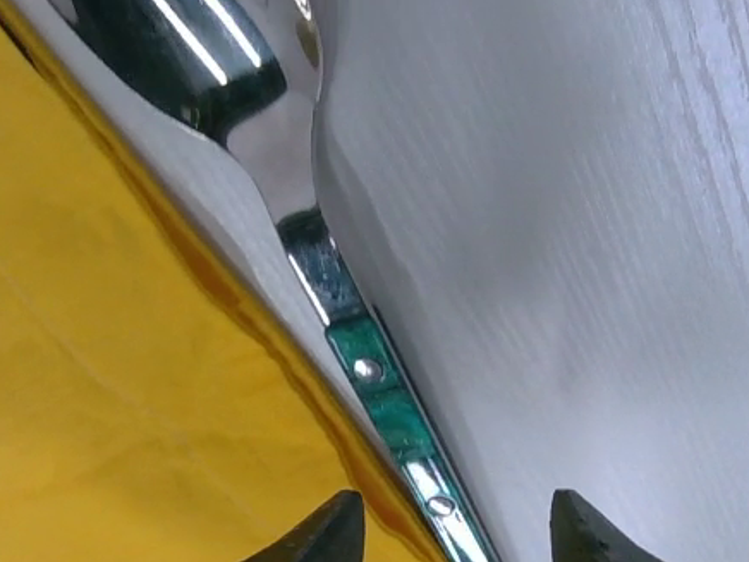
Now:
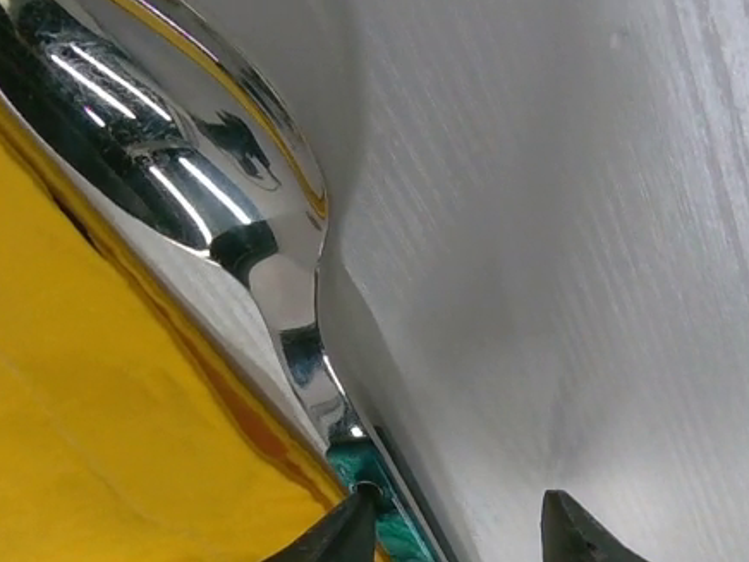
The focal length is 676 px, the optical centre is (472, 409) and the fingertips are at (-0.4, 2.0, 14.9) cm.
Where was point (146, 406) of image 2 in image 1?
[96, 250]
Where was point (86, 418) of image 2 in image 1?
[38, 270]
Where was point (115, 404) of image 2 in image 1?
[66, 252]
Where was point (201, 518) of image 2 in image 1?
[159, 386]
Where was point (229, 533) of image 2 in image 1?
[188, 407]
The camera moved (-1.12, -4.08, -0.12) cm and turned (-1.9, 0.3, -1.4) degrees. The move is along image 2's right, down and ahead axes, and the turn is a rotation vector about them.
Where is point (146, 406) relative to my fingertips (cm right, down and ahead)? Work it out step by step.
Match in image 1: (96, 250)
Lens distortion: small
Without the rotation = (96, 250) rotated by (1.9, -0.3, 1.4) degrees = (92, 216)
Disparity in y = 216 - 406 = -190 px
Pixels from centre = 216 - 409 = -193 px
Depth = (focal length * move down - pixels from centre * move ahead) / disparity = (676 * (-4.08) - (-193) * (-0.12)) / (-190) = (-2758.08 - 23.16) / (-190) = -2781.24 / (-190) = 14.6 cm
Right of the camera = (x - centre x) * depth / focal length = (146 - 472) * 14.6 / 676 = -7.0 cm
Down from the camera = (y - centre y) * depth / focal length = (406 - 409) * 14.6 / 676 = -0.1 cm
From the fingertips = (right, down, depth) - fingertips = (-7.0, -0.1, 14.6) - (-0.4, 2.0, 14.9) = (-6.6, -2.1, -0.3) cm
Between the fingers? no
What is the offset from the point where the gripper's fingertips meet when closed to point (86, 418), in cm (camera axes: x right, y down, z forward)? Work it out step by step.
Match in image 1: (38, 270)
Lens distortion: small
Without the rotation = (38, 270) rotated by (1.9, -0.3, 1.4) degrees = (33, 235)
Disparity in y = 235 - 418 = -183 px
Pixels from centre = 235 - 409 = -174 px
Depth = (focal length * move down - pixels from centre * move ahead) / disparity = (676 * (-4.08) - (-174) * (-0.12)) / (-183) = (-2758.08 - 20.88) / (-183) = -2778.96 / (-183) = 15.2 cm
Right of the camera = (x - centre x) * depth / focal length = (86 - 472) * 15.2 / 676 = -8.7 cm
Down from the camera = (y - centre y) * depth / focal length = (418 - 409) * 15.2 / 676 = 0.2 cm
From the fingertips = (right, down, depth) - fingertips = (-8.7, 0.2, 15.2) - (-0.4, 2.0, 14.9) = (-8.3, -1.8, 0.3) cm
Between the fingers? no
